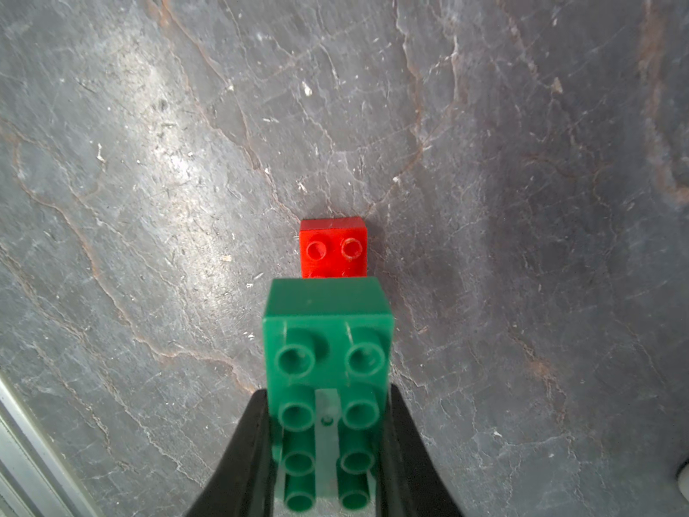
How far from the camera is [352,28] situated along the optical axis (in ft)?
0.398

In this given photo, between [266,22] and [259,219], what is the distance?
3.15 inches

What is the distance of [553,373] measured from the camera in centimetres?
19.9

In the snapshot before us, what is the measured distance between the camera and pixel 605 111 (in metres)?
0.145

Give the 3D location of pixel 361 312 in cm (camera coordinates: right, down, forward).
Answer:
(0.4, 1.2, 7.0)

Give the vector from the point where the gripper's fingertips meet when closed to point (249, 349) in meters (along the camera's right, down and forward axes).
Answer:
(-0.049, 0.003, 0.076)

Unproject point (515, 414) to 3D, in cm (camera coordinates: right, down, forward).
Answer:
(11.3, 9.7, 20.9)

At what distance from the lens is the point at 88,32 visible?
110 mm

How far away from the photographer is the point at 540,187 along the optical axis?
155mm

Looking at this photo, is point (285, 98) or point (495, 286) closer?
point (285, 98)

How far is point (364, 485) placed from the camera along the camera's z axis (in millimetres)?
62

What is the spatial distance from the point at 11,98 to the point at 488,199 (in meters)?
0.230

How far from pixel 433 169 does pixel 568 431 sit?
0.658 ft

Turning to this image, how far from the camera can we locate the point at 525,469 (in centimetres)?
23.0

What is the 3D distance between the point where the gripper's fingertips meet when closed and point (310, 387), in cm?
2.9

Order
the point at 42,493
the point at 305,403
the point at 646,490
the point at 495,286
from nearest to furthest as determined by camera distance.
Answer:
1. the point at 305,403
2. the point at 495,286
3. the point at 42,493
4. the point at 646,490

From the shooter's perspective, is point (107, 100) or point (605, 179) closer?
point (107, 100)

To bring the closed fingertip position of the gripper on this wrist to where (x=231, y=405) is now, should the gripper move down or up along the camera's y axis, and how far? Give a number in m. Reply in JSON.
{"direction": "down", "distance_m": 0.041}

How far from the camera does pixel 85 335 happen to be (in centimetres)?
15.8

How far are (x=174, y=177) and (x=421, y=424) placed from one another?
0.682ft

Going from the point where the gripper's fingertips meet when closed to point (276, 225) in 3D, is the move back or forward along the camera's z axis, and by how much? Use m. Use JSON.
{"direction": "forward", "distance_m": 0.051}

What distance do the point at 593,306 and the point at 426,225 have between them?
4.44 inches

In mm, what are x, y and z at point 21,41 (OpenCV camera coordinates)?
(-138, -86, 108)

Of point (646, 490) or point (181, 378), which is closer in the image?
point (181, 378)

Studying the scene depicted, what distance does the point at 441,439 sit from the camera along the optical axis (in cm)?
21.2

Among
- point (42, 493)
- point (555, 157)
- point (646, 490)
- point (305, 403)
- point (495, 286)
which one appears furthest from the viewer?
point (646, 490)
